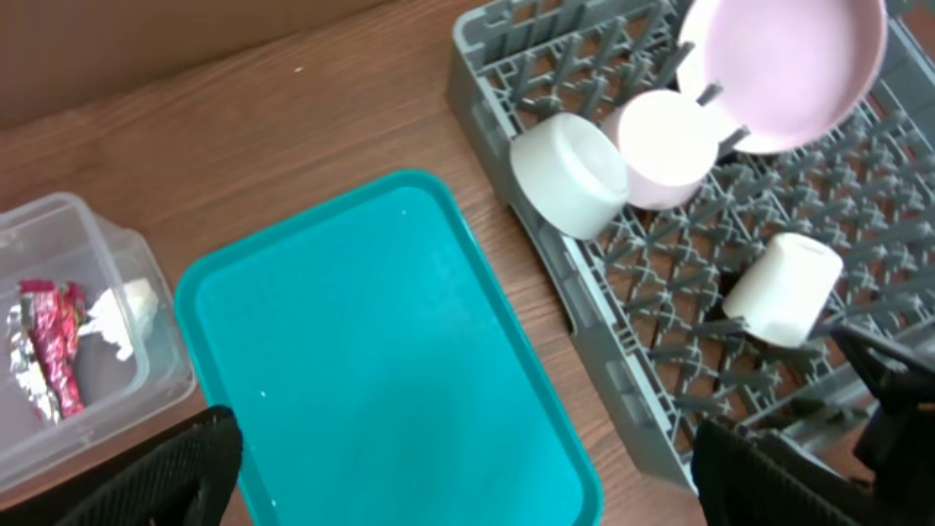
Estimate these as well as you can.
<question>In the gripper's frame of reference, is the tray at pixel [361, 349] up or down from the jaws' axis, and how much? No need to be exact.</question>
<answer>218 mm down</answer>
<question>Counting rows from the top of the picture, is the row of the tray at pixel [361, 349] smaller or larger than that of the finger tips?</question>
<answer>smaller</answer>
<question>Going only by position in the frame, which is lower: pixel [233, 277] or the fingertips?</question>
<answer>the fingertips</answer>
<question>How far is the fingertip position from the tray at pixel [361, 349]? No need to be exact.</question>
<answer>406 mm</answer>
